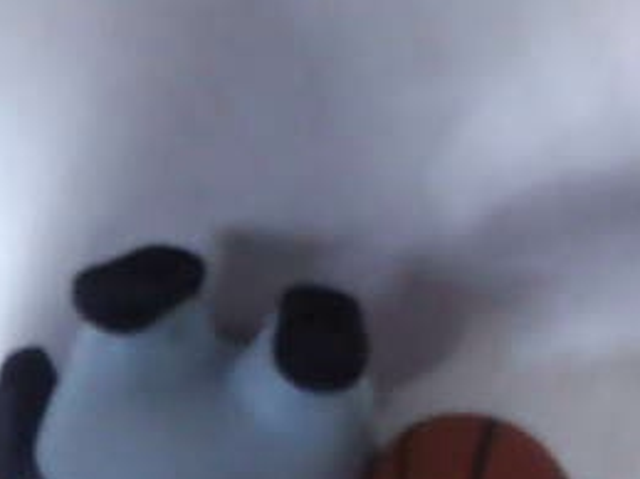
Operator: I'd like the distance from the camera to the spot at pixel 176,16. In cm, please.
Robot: 8.4cm
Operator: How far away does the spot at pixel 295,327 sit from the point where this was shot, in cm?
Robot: 8.8cm
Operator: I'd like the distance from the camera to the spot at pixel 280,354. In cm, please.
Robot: 8.5cm
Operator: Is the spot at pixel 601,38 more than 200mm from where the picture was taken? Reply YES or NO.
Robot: NO
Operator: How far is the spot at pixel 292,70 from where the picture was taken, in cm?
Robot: 8.5cm
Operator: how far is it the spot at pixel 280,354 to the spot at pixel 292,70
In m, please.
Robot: 0.022m
